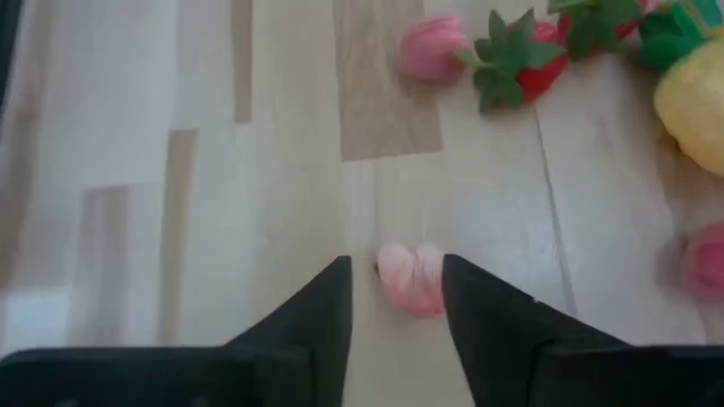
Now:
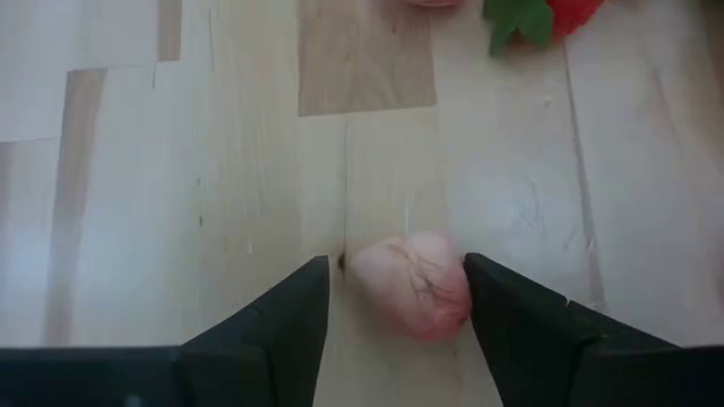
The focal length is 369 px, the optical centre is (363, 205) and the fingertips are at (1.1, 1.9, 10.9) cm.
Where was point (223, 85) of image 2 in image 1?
[284, 140]
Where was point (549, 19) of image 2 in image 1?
[519, 91]
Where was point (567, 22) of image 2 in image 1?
[532, 92]
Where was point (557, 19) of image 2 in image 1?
[525, 91]
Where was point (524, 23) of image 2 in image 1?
[502, 92]
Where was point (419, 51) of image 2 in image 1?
[428, 112]
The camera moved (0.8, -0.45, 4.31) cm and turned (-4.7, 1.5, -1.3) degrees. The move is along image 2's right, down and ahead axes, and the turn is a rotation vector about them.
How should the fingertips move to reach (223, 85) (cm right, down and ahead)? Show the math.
Same point in image 1: (284, 140)
Lens distortion: small
With the camera's turn undone = (284, 140) rotated by (4.7, -1.5, 1.3) degrees = (274, 106)
Disparity in x = 274 - 223 = 51 px
Pixels from centre = 274 - 363 = -89 px
Depth = (focal length × move right - pixels from centre × move ahead) / disparity = (369 × 0.8 - (-89) × 4.31) / 51 = (295.2 - (-383.59)) / 51 = 678.79 / 51 = 13.3 cm
Right of the camera = (x - centre x) × depth / focal length = (223 - 363) × 13.3 / 369 = -5.0 cm
Down from the camera = (y - centre y) × depth / focal length = (85 - 205) × 13.3 / 369 = -4.3 cm
Offset = (right, down, depth) - fingertips = (-5.0, -4.3, 13.3) - (1.1, 1.9, 10.9) = (-6.1, -6.2, 2.4) cm
Would closing now pinch that exact spot? no
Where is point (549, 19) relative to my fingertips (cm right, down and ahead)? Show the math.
Same point in image 1: (519, 91)
Lens distortion: small
With the camera's turn undone = (519, 91) rotated by (4.7, -1.5, 1.3) degrees = (515, 62)
Disparity in y = 62 - 19 = 43 px
Pixels from centre = 62 - 205 = -143 px
Depth = (focal length × move down - pixels from centre × move ahead) / disparity = (369 × (-0.45) - (-143) × 4.31) / 43 = (-166.05 - (-616.33)) / 43 = 450.28 / 43 = 10.5 cm
Right of the camera = (x - centre x) × depth / focal length = (549 - 363) × 10.5 / 369 = 5.3 cm
Down from the camera = (y - centre y) × depth / focal length = (19 - 205) × 10.5 / 369 = -5.3 cm
Offset = (right, down, depth) - fingertips = (5.3, -5.3, 10.5) - (1.1, 1.9, 10.9) = (4.2, -7.2, -0.4) cm
Would closing now pinch that exact spot? no
